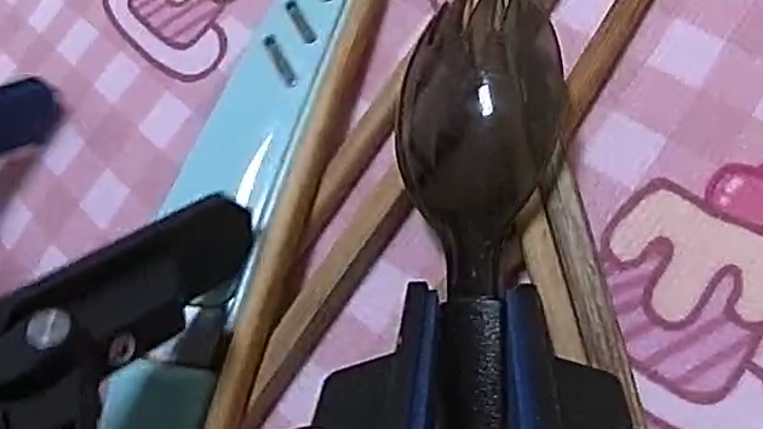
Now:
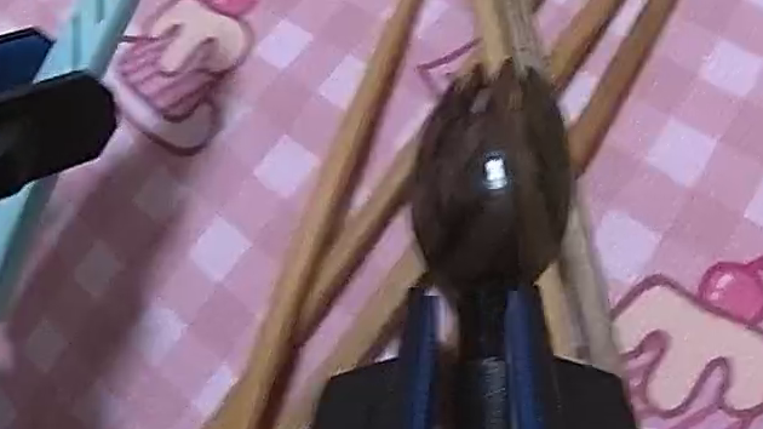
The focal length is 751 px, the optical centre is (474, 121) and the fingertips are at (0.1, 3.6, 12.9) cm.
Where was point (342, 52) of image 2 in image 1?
out of view
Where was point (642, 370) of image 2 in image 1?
[646, 278]
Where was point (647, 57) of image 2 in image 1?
out of view
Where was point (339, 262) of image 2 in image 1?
[340, 172]
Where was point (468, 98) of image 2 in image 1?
[454, 23]
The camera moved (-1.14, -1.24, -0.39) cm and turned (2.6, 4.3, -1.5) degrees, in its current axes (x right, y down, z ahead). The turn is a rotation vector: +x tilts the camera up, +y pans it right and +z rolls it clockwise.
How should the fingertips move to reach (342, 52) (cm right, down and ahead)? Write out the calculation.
Same point in image 1: out of view, so can't triangulate
Depth ≈ 17.8 cm
Right of the camera = (x - centre x) × depth / focal length = (342 - 474) × 17.8 / 751 = -3.1 cm
Down from the camera = (y - centre y) × depth / focal length = (52 - 121) × 17.8 / 751 = -1.6 cm
From the fingertips = (right, down, depth) - fingertips = (-3.1, -1.6, 17.8) - (0.1, 3.6, 12.9) = (-3.2, -5.2, 4.9) cm
Between the fingers? no
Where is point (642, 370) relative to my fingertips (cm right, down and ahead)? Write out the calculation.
Same point in image 1: (646, 278)
Lens distortion: large, but it mostly cancels out here
With the camera's turn undone = (646, 278) rotated by (-2.6, -4.3, 1.5) degrees = (585, 315)
Disparity in x = 585 - 642 = -57 px
Pixels from centre = 585 - 474 = 111 px
Depth = (focal length × move right - pixels from centre × move ahead) / disparity = (751 × (-1.14) - 111 × (-0.39)) / (-57) = (-856.14 - (-43.29)) / (-57) = -812.85 / (-57) = 14.3 cm
Right of the camera ≈ 3.4 cm
Down from the camera ≈ 5.0 cm
From the fingertips = (right, down, depth) - fingertips = (3.4, 5.0, 14.3) - (0.1, 3.6, 12.9) = (3.3, 1.4, 1.4) cm
Between the fingers? maybe
